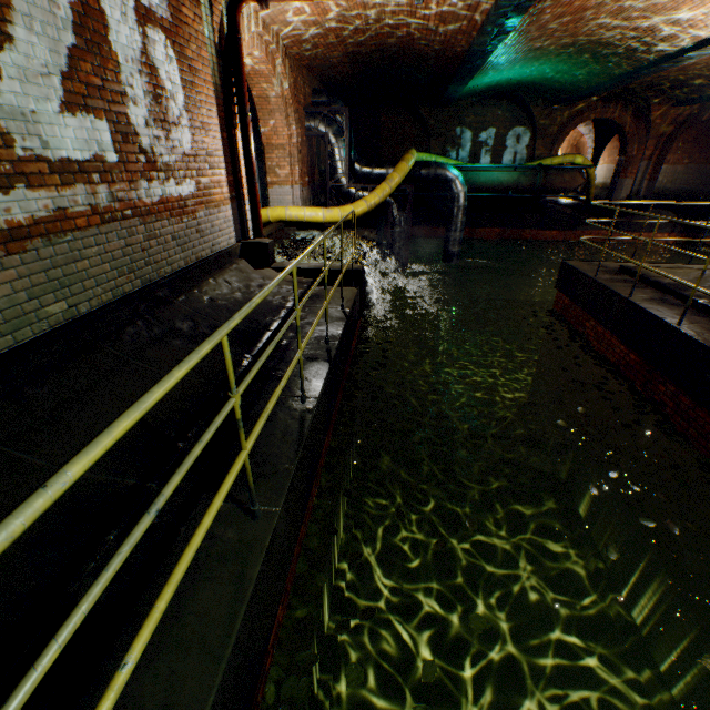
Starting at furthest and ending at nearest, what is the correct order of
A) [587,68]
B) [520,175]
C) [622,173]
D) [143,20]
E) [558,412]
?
[622,173] → [520,175] → [587,68] → [558,412] → [143,20]

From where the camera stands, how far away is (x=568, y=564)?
6.67 metres

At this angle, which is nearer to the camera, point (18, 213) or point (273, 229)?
point (18, 213)

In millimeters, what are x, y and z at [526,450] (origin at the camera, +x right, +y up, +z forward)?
(4458, -2496, 9234)

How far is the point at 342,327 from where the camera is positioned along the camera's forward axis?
493 centimetres

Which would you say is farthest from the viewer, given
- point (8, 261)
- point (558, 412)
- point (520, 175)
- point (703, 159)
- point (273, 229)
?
point (703, 159)

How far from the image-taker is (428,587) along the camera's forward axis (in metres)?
6.70

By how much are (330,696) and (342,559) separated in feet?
6.04

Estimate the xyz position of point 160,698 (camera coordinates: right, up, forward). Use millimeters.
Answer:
(-824, -1453, 1502)

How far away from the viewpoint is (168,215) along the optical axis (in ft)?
15.1

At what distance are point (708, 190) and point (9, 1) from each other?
91.5 feet

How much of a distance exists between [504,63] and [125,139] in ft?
36.9

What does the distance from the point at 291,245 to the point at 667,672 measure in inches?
435

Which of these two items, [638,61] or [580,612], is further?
[638,61]

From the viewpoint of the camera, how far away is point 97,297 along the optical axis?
141 inches

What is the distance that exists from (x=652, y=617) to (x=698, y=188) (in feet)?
80.5

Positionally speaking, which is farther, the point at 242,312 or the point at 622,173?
the point at 622,173

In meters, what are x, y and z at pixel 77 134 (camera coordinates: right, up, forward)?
(-2.54, 2.02, 3.25)

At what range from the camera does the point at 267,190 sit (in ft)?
33.6

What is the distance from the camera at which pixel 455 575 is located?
6.95 metres

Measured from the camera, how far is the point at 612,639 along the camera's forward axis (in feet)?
18.2

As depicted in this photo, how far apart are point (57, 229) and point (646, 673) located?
8.94 metres

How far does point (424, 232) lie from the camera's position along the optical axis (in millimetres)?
17812
